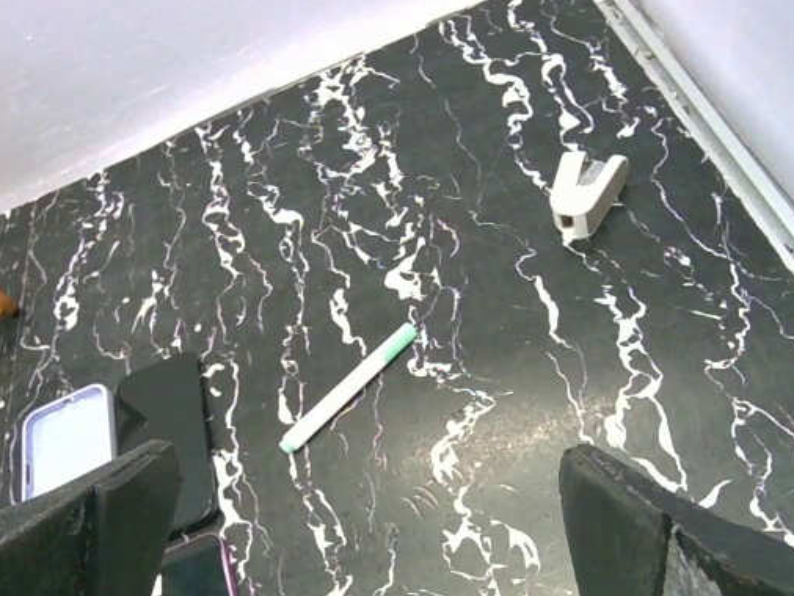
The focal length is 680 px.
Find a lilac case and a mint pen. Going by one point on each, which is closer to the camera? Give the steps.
Lilac case: pixel (68, 439), depth: about 52.8 cm
Mint pen: pixel (347, 388), depth: about 47.2 cm
Compare the depths: 47.2 < 52.8
Answer: mint pen
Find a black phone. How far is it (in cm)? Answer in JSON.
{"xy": [173, 419], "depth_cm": 50.6}
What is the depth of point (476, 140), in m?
0.560
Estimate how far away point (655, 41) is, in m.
0.554
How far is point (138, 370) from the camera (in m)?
0.544
